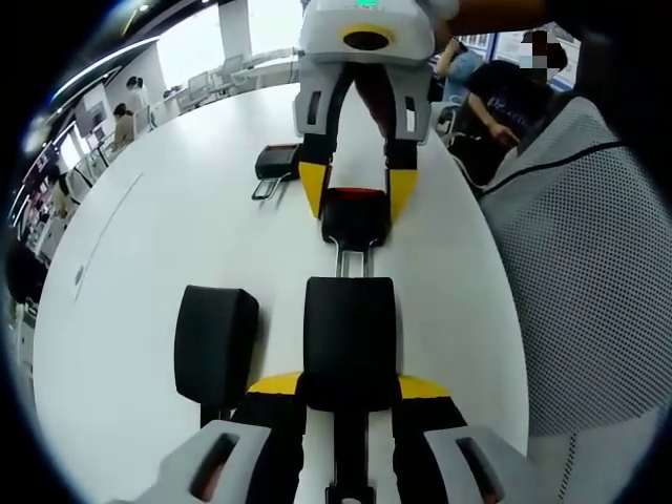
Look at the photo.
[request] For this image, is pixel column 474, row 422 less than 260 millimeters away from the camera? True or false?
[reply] True.
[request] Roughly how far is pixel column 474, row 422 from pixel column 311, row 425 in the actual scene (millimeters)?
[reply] 108
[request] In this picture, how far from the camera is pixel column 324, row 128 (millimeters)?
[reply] 143
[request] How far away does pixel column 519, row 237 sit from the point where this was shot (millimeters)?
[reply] 170
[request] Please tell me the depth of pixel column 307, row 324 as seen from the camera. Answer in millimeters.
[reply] 110
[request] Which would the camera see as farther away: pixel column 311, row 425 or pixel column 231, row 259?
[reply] pixel column 231, row 259
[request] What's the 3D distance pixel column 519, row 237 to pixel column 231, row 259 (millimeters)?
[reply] 266
